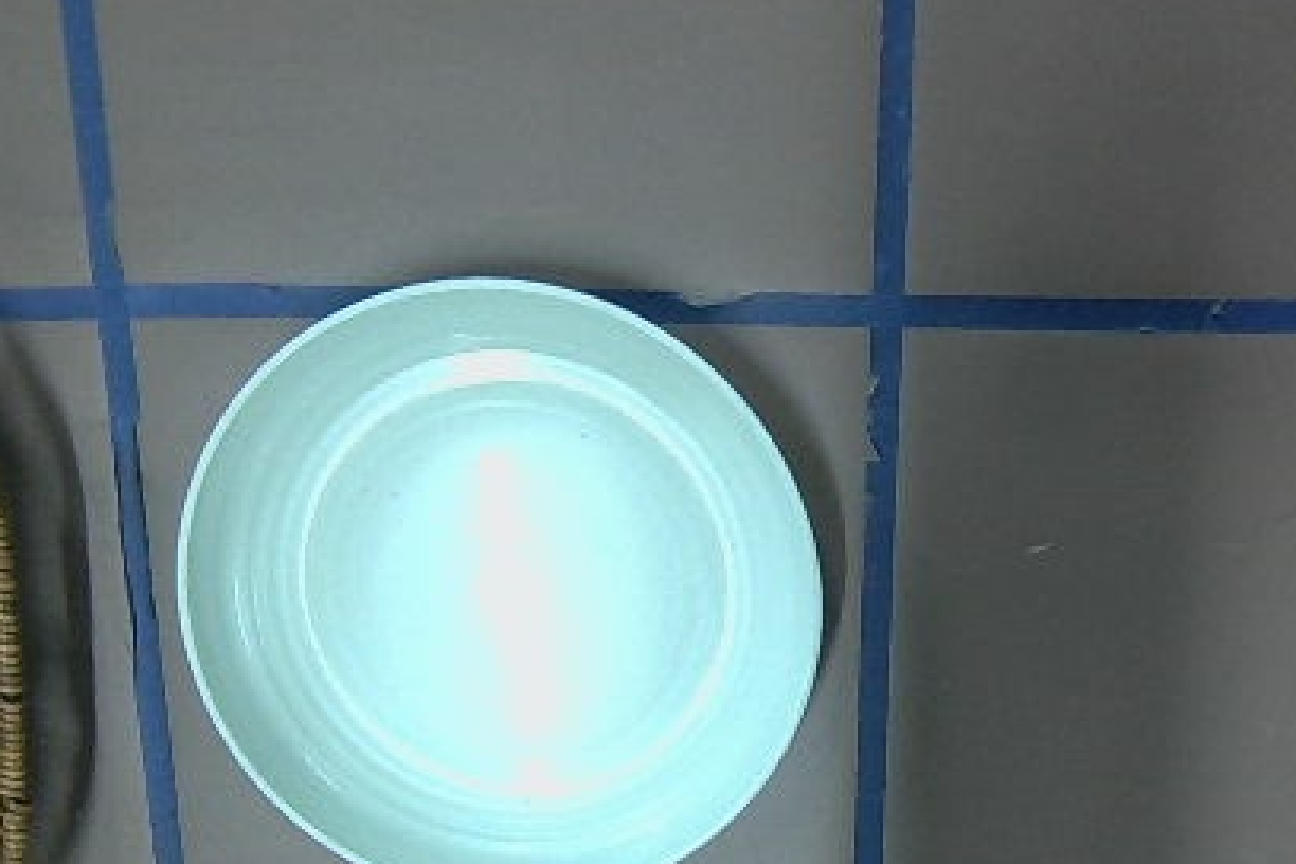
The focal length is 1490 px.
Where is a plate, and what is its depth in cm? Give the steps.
Pixel: (500, 589)
Edge pixels: (179, 594), (821, 594)
Span in the image = 821 - 179 = 642 px
Physical span ≈ 19.8 cm
Depth = focal length · physical span / span in the image = 1490 · 19.8 / 642 = 46.0 cm
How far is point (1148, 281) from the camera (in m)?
0.45
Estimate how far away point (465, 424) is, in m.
0.46
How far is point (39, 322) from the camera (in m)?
0.46
